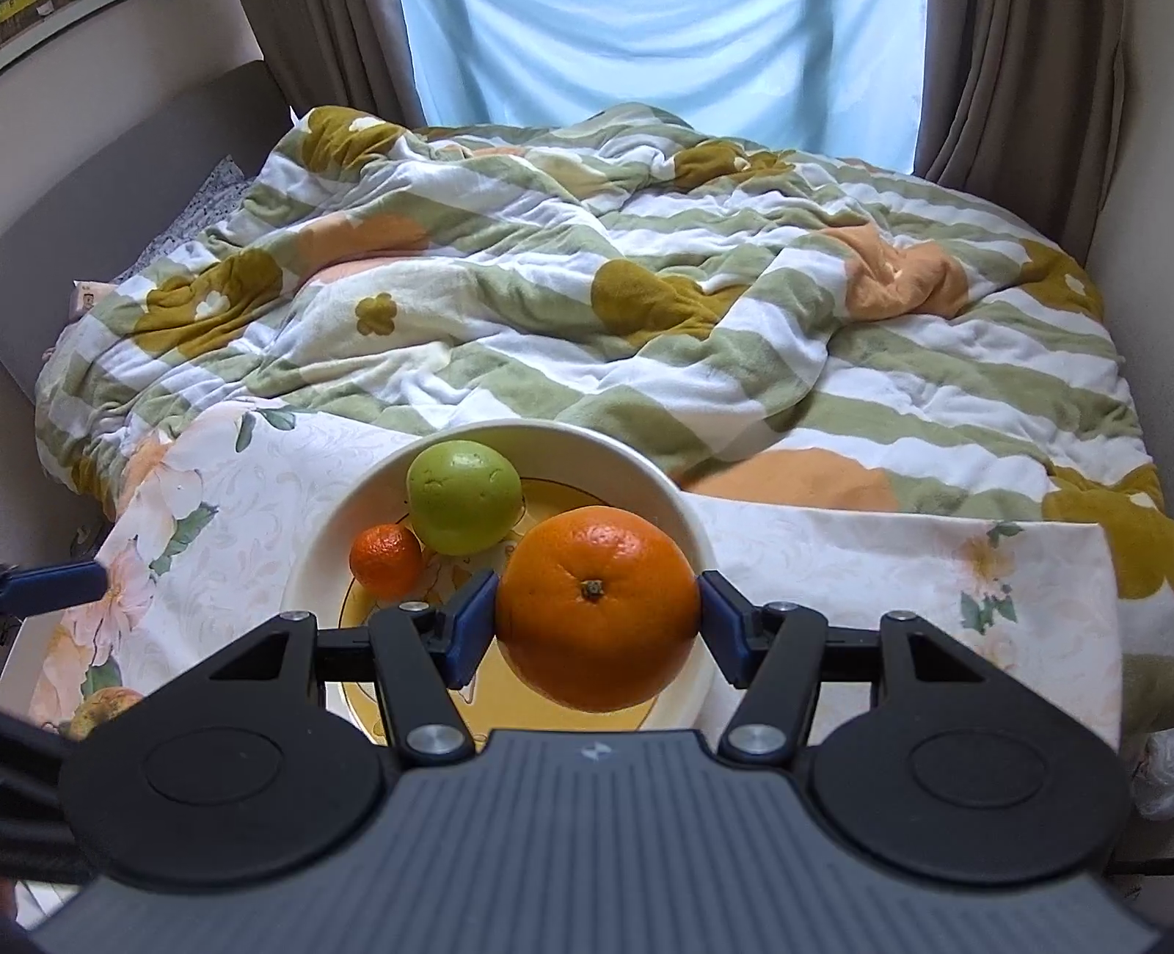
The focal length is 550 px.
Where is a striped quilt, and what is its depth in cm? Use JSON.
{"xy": [789, 326], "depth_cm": 55.0}
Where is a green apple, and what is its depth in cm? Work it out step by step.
Location: (462, 488)
Endpoints: (459, 440), (470, 553)
Size in pixels = sqrt((470 - 459)**2 + (553 - 440)**2) = 114 px
Actual size ~ 5.2 cm
Depth = focal length * actual size / size in pixels = 550 * 5.2 / 114 = 25.1 cm
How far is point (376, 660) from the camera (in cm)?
7.7
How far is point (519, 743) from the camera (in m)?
0.057
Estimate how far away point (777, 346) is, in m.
0.524
